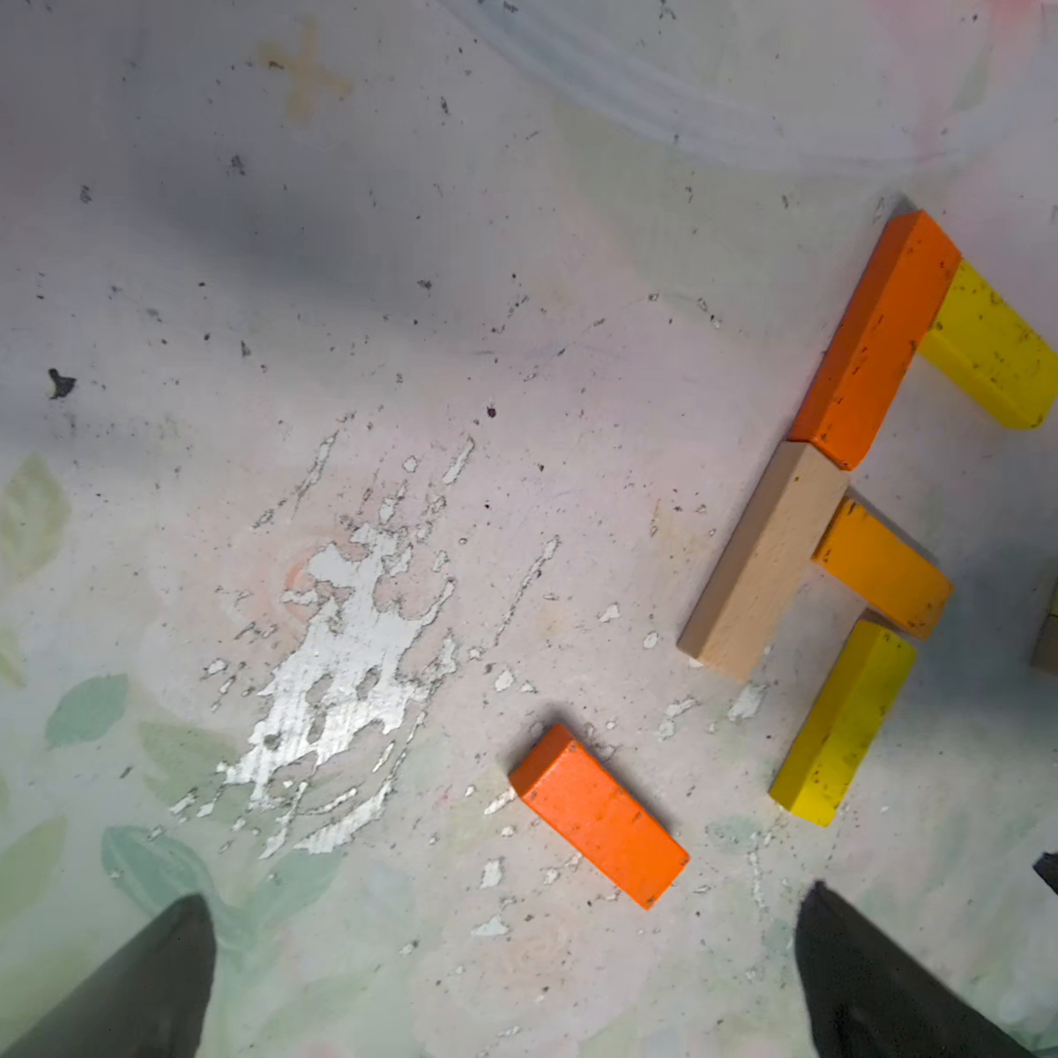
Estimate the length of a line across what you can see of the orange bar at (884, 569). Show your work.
Physical span ≈ 2.9 cm
Edges: (862, 598), (905, 543)
Span in the image = √((905 − 862)² + (598 − 543)²) = 70 px
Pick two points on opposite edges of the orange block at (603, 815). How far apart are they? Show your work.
Physical span ≈ 2.9 cm
Edges: (573, 846), (627, 791)
Span in the image = √((627 − 573)² + (846 − 791)²) = 77 px
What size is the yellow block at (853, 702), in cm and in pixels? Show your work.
Physical span ≈ 8.9 cm
Edges: (795, 814), (891, 631)
Span in the image = √((891 − 795)² + (814 − 631)²) = 207 px
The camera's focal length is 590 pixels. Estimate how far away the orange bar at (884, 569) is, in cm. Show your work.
Depth = focal length × physical span ÷ span in the image = 590 × 2.9 ÷ 70 = 24.4 cm
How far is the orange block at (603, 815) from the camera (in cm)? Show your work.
Depth = focal length × physical span ÷ span in the image = 590 × 2.9 ÷ 77 = 22.2 cm
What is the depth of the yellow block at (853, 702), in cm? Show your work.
Depth = focal length × physical span ÷ span in the image = 590 × 8.9 ÷ 207 = 25.4 cm
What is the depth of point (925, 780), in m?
0.325
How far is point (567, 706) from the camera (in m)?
0.229
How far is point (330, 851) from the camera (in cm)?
20.8
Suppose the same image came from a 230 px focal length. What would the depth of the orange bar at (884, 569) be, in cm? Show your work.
Depth = focal length × physical span ÷ span in the image = 230 × 2.9 ÷ 70 = 9.5 cm
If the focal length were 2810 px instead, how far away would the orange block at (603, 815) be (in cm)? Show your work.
Depth = focal length × physical span ÷ span in the image = 2810 × 2.9 ÷ 77 = 105.8 cm
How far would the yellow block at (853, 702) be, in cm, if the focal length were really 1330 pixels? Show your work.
Depth = focal length × physical span ÷ span in the image = 1330 × 8.9 ÷ 207 = 57.2 cm
